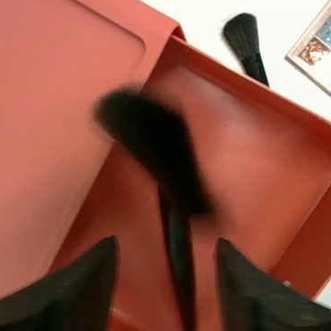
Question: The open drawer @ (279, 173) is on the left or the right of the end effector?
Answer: right

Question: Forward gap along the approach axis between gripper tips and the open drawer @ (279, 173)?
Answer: around 7.5 cm

